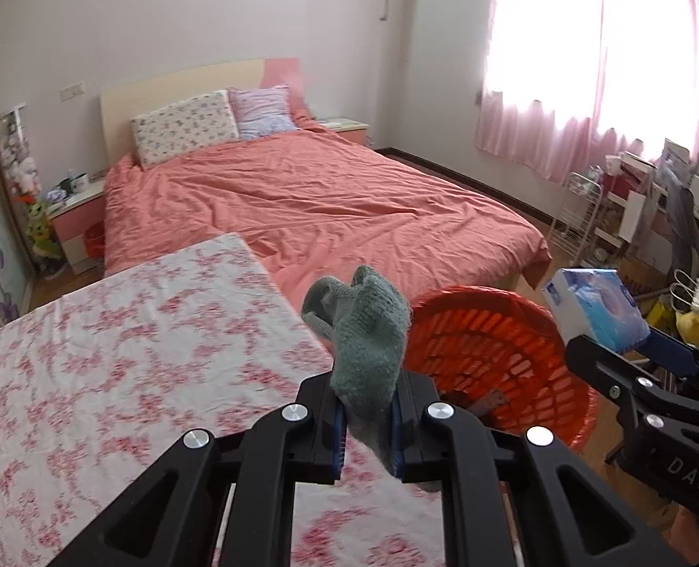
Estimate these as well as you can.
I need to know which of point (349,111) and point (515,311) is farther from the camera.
I'd go with point (349,111).
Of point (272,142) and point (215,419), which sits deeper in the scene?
Point (272,142) is more distant.
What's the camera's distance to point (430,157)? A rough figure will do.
Maybe 2.8 metres.
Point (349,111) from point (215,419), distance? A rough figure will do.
Roughly 2.9 metres.
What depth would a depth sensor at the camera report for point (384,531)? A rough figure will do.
Around 0.2 metres.
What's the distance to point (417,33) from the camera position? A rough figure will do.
Close to 2.3 metres.
